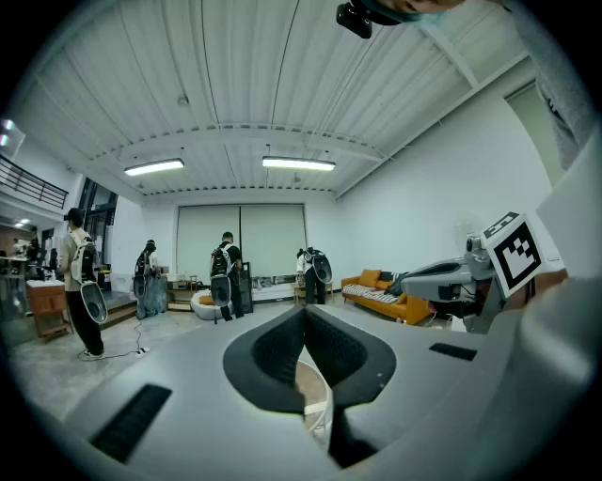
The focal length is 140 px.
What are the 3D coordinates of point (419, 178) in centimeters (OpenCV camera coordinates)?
(199.3, -99.1, 183.4)

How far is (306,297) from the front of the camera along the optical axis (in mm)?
2531

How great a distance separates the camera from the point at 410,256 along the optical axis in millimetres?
2155

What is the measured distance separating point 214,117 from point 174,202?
3.150m

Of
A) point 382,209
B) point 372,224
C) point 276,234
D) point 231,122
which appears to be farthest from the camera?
point 276,234

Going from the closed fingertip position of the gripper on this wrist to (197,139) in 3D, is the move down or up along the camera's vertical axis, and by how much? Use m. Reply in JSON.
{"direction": "up", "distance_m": 1.539}

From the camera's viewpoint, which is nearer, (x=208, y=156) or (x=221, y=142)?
(x=221, y=142)

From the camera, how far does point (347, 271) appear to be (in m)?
4.127

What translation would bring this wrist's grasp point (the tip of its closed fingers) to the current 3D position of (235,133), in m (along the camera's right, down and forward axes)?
(-0.966, -1.607, 1.597)

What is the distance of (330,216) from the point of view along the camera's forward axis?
4.318 m

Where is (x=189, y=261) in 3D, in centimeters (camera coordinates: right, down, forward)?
(-313.6, 66.6, 338.3)

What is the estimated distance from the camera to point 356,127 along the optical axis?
6.054 feet

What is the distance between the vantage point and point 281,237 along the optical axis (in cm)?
410.2

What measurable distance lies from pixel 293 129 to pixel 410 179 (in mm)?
2169

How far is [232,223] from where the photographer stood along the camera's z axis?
12.589 feet

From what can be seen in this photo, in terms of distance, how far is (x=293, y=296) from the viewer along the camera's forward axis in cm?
370.7

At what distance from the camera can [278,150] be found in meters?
2.385

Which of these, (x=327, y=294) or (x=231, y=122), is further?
(x=327, y=294)

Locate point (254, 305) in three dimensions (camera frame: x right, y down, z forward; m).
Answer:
(-1.167, 1.729, 3.309)

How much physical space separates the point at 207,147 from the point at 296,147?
1597 mm

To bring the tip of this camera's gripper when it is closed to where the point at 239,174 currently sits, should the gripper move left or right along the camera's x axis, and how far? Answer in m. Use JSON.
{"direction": "left", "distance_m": 1.453}

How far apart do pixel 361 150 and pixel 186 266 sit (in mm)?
5098

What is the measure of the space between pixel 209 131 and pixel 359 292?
3712 mm

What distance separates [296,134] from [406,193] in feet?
7.068

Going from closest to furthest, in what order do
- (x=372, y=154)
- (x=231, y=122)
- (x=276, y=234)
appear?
1. (x=231, y=122)
2. (x=372, y=154)
3. (x=276, y=234)

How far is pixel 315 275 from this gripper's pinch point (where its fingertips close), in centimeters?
248.7

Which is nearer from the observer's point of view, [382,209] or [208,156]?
[208,156]
